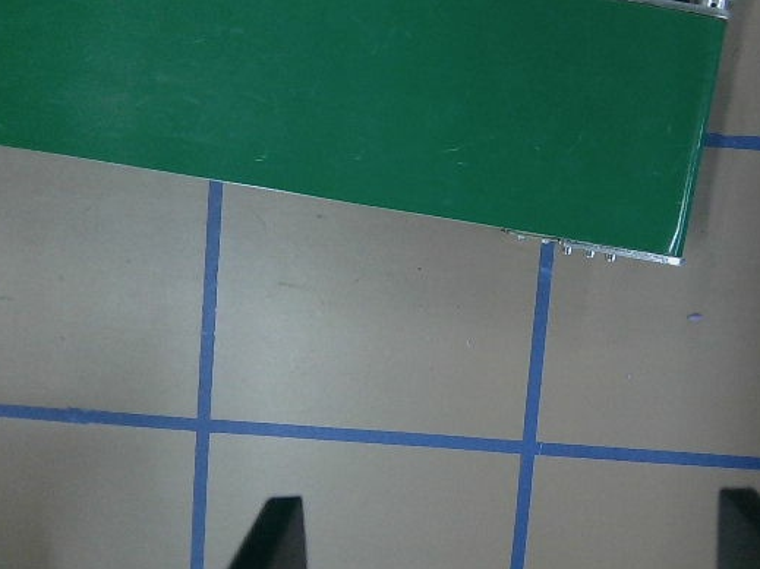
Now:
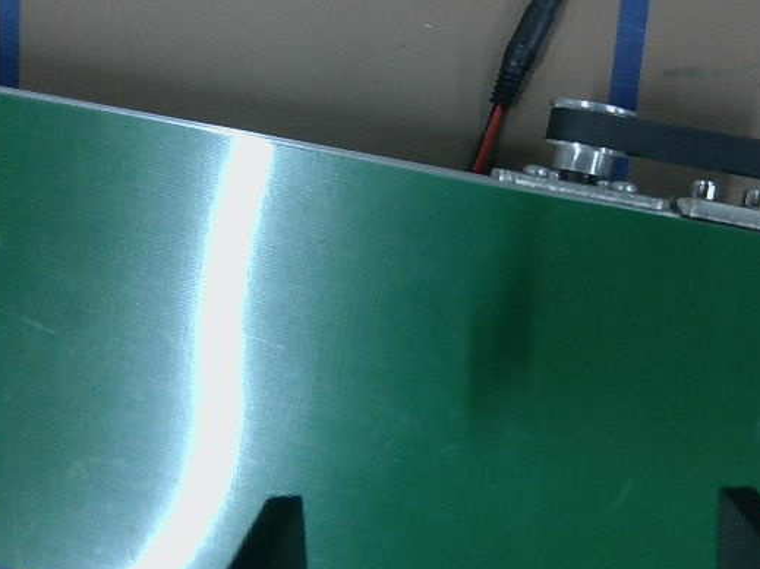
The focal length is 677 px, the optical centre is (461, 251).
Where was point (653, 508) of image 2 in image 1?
[597, 136]
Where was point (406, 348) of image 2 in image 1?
[483, 66]
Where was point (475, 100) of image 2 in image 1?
out of view
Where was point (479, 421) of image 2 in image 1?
[517, 99]
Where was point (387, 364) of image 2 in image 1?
[474, 74]
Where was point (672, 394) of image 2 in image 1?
[603, 81]
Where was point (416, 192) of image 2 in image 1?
out of view
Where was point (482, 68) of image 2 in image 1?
out of view
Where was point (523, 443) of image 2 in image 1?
[538, 109]
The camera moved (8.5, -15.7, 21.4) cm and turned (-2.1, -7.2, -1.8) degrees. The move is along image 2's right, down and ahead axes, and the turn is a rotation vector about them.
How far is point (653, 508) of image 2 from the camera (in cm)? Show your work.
Match in image 1: (597, 136)
Lens distortion: small
Corrected for the turn = (597, 136) rotated by (2.1, 7.2, 1.8) degrees = (694, 112)
Parallax in y = 112 - 508 = -396 px
Pixels from centre = 112 - 251 = -139 px
Depth = (focal length * move down - pixels from centre * move ahead) / parallax = (677 * (-15.7) - (-139) * 21.4) / (-396) = (-10628.9 - (-2974.6)) / (-396) = -7654.3 / (-396) = 19.3 cm
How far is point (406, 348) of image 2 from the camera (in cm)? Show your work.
Match in image 1: (483, 66)
Lens distortion: small
Corrected for the turn = (483, 66) rotated by (2.1, 7.2, 1.8) degrees = (576, 39)
Parallax in y = 39 - 348 = -309 px
Pixels from centre = 39 - 251 = -212 px
Depth = (focal length * move down - pixels from centre * move ahead) / parallax = (677 * (-15.7) - (-212) * 21.4) / (-309) = (-10628.9 - (-4536.8)) / (-309) = -6092.1 / (-309) = 19.7 cm
